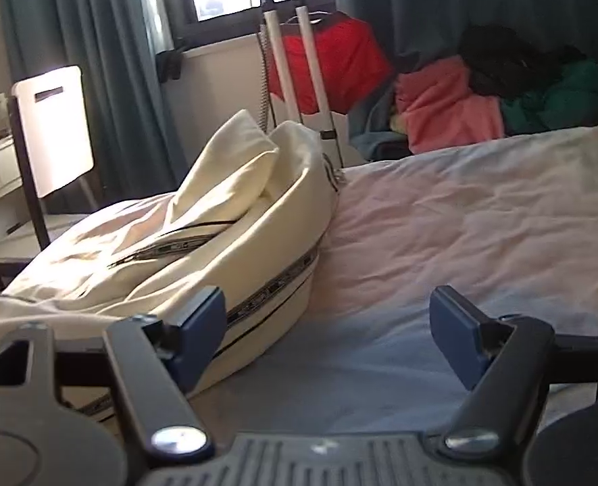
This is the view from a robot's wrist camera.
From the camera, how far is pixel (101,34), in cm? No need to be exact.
roughly 181 cm

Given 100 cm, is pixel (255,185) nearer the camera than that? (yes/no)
yes

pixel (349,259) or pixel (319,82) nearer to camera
pixel (349,259)

